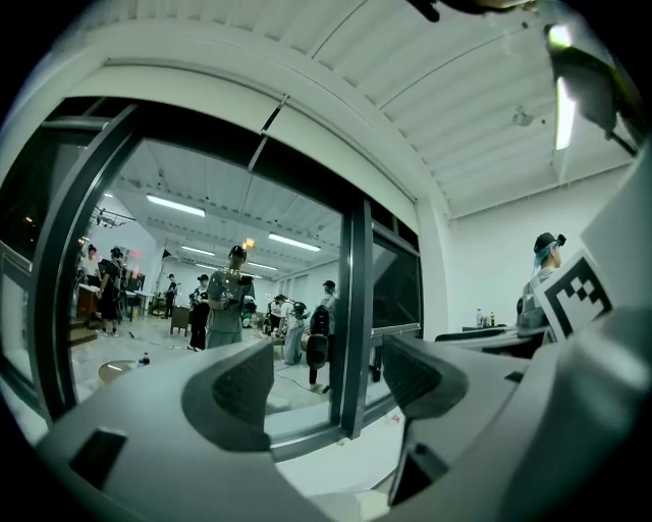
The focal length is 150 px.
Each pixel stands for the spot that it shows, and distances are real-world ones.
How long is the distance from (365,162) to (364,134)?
0.239m

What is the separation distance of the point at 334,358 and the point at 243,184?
248.6 cm

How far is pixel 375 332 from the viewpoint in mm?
916

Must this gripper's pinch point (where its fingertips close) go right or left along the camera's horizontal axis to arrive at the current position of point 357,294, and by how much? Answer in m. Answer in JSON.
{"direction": "right", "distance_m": 0.194}

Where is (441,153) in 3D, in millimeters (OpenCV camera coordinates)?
(1295, -1216, 1237)

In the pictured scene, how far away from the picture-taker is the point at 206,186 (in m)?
1.987

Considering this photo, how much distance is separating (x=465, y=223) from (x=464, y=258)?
1.892 ft

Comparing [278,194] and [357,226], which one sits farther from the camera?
[278,194]

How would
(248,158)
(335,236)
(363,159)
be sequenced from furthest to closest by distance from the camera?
(335,236) > (363,159) > (248,158)

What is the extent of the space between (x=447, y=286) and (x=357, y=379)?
3.924ft

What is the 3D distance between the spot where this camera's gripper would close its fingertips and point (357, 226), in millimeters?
1042

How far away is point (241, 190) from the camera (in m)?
2.146

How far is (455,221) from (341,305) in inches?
97.42

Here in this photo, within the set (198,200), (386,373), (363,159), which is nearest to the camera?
(386,373)

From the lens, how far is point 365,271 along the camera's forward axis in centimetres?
92.6

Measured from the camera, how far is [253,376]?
0.061m

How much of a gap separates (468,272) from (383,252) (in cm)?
176.1

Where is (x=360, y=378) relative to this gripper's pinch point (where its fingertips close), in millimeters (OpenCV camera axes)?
(194, 608, 633)

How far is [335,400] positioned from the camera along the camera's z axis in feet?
2.668

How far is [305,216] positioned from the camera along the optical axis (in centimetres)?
282.7

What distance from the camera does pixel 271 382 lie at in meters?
0.078

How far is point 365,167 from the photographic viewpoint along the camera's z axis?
1.118 metres

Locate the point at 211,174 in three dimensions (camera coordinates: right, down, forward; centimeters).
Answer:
(-166.9, -130.3, 177.6)

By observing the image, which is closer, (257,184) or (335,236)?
(257,184)

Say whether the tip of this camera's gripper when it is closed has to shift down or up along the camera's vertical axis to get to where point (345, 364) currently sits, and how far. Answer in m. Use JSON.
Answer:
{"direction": "down", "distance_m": 0.577}

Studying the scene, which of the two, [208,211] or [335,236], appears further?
[335,236]

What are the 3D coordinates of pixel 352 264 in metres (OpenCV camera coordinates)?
(0.191, 0.011, 1.023)
